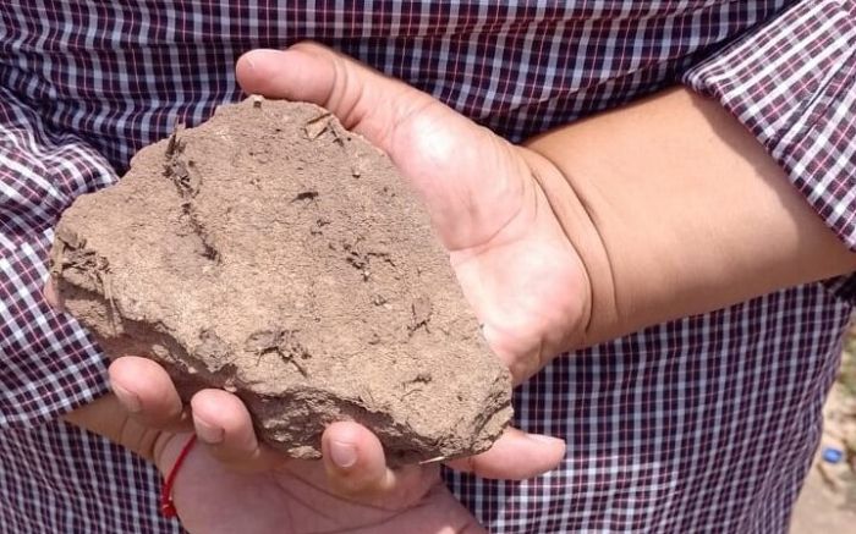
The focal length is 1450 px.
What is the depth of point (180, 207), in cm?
44.2
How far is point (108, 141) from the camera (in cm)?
47.5
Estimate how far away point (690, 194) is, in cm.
47.0
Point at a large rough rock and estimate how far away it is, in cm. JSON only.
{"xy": [287, 282], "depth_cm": 43.6}
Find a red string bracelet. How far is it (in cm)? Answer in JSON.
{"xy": [170, 480], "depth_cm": 47.5}
